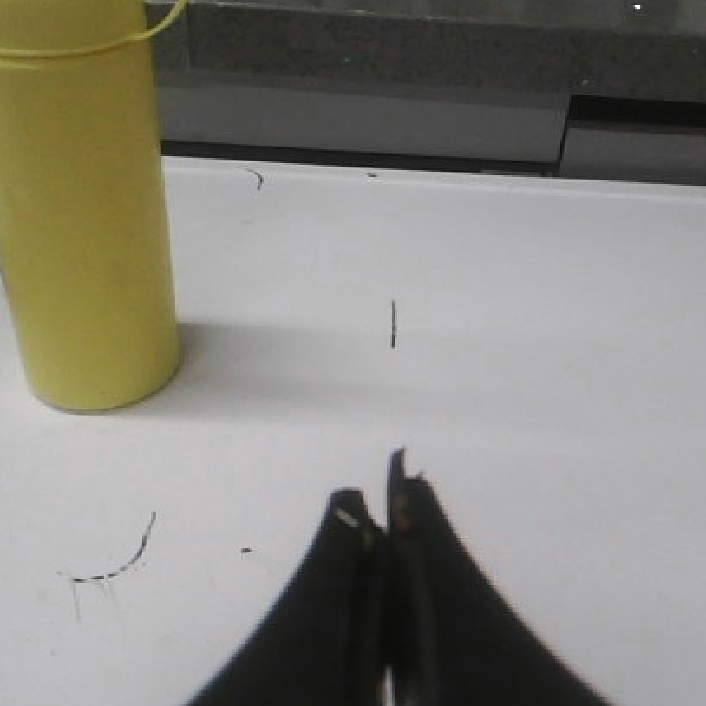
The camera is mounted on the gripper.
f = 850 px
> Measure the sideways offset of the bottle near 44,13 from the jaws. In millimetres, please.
98 millimetres left
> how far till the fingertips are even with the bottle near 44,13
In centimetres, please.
17 centimetres
